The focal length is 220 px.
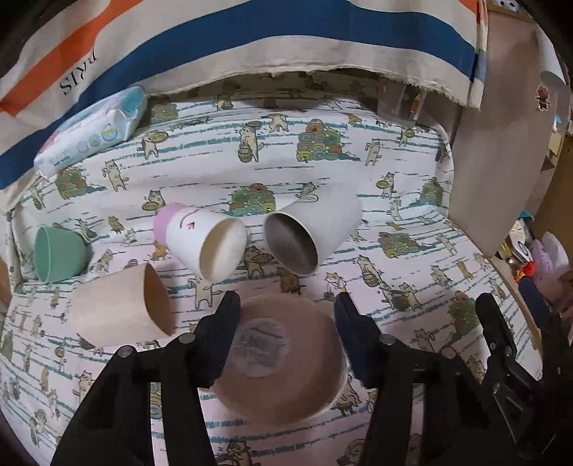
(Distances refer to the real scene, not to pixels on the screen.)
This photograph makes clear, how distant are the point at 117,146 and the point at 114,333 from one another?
234mm

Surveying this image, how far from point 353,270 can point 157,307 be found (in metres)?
0.241

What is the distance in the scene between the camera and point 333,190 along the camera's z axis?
26.5 centimetres

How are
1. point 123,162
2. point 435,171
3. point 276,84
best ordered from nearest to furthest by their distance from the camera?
point 123,162
point 276,84
point 435,171

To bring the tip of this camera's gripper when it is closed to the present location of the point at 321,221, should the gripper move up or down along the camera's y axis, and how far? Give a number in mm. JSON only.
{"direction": "up", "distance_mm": 53}

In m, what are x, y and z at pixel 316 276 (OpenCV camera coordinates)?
(0.038, 0.045, 0.265)

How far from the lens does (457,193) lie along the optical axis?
13.76 inches

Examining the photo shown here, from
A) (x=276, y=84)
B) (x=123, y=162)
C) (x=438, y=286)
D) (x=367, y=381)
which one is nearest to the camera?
(x=367, y=381)

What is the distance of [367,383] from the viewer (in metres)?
0.063

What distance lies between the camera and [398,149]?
0.327 metres

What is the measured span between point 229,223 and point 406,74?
0.312 metres

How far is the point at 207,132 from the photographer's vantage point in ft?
0.795

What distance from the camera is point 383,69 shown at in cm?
23.2

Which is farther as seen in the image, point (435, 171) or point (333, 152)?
point (435, 171)

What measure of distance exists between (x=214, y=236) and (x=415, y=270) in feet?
0.920

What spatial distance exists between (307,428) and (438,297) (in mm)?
231

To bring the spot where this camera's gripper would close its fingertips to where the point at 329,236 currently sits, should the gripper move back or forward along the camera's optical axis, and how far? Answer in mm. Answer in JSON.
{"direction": "forward", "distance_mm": 95}

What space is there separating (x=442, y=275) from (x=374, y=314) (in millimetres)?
145

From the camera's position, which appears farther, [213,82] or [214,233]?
[213,82]

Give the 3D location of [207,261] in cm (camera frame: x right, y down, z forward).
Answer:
(-9.6, 2.7, 26.0)

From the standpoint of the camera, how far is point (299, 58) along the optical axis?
18.2cm

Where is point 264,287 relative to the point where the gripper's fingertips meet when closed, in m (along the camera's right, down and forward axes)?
(-0.024, 0.021, 0.122)

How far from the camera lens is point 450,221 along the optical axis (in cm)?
37.1

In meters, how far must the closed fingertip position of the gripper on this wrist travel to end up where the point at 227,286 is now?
0.139

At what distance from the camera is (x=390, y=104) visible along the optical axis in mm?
278

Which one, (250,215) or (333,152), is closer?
(333,152)

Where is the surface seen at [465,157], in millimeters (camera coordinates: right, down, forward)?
(359, -163, 307)
